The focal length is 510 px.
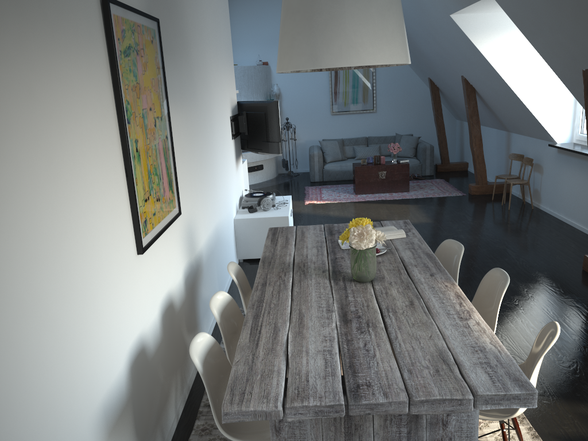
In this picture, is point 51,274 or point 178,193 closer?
point 51,274

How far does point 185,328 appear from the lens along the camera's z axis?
10.9ft

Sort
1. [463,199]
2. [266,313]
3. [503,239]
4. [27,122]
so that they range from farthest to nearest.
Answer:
[463,199] > [503,239] > [266,313] > [27,122]

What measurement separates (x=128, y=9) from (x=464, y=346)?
219cm

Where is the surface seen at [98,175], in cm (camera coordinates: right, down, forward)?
(-81, -19, 210)

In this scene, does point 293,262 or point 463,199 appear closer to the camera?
point 293,262

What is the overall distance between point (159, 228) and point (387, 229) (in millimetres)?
1741

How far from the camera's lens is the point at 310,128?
11089 millimetres

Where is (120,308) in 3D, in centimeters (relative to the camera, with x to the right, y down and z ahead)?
(-77, 39, 225)

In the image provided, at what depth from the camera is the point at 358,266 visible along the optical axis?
9.29 feet

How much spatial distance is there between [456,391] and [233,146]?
4467 millimetres

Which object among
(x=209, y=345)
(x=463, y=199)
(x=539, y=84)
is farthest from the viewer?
(x=463, y=199)

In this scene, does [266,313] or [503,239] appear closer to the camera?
[266,313]

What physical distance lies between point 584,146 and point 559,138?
1.32 feet

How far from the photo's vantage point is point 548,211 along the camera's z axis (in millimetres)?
6875

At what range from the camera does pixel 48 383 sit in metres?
1.63

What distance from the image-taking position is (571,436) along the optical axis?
270cm

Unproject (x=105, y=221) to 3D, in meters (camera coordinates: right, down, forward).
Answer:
(-0.79, 0.01, 2.15)

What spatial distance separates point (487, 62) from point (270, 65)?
544cm

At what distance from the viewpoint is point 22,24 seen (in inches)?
62.6

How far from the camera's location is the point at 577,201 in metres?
6.14

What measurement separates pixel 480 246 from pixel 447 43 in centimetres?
315

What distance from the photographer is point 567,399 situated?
9.82 feet
